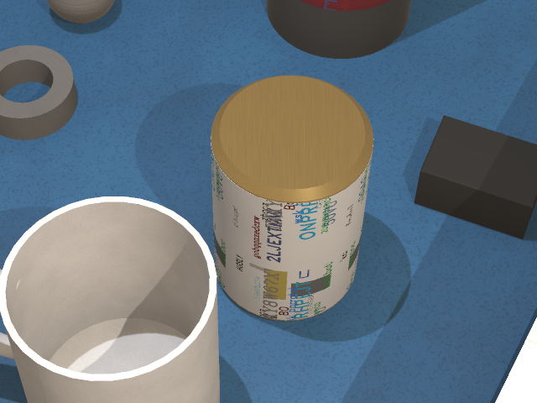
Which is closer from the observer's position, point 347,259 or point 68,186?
point 347,259

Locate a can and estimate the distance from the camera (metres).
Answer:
[289,195], 0.543 metres

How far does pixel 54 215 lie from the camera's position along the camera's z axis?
54.0cm

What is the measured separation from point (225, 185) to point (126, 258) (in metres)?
0.061

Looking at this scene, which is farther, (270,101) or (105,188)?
(105,188)

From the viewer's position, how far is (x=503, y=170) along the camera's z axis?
65.1 cm

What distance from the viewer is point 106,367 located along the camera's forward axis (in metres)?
0.609

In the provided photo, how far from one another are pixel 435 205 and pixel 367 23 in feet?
0.390

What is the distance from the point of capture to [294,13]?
720mm

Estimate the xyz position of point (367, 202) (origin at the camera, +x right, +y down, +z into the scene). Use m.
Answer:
(0.054, 0.001, 0.675)

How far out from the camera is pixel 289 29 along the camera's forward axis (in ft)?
2.408

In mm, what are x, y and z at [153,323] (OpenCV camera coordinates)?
(-57, 61, 624)

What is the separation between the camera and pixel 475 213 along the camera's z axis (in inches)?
26.00

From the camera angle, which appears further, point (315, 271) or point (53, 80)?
point (53, 80)

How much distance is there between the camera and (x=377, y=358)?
619mm

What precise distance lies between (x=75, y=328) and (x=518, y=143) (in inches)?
9.89

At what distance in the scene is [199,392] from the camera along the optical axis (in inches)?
21.42

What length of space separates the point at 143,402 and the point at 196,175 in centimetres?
19.5
